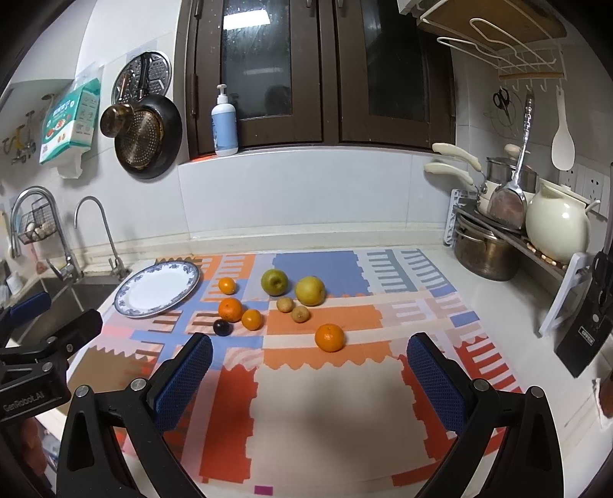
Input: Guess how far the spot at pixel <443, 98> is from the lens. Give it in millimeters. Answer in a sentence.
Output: The spot at pixel <443, 98> appears at a camera distance of 466 mm.
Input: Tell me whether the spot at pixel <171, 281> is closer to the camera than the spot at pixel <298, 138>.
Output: yes
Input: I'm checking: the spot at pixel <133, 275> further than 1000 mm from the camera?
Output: no
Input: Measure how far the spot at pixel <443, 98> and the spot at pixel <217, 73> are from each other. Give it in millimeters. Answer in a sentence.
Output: A string stretched from the spot at pixel <443, 98> to the spot at pixel <217, 73> would measure 623 mm.
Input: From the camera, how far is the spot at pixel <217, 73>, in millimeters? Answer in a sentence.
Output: The spot at pixel <217, 73> has a depth from the camera of 428 mm.
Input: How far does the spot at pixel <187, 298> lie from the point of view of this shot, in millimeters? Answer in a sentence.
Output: The estimated depth of the spot at pixel <187, 298> from the camera is 417 mm.
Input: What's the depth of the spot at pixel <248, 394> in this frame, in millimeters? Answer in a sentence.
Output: The z-distance from the camera to the spot at pixel <248, 394> is 246 mm.
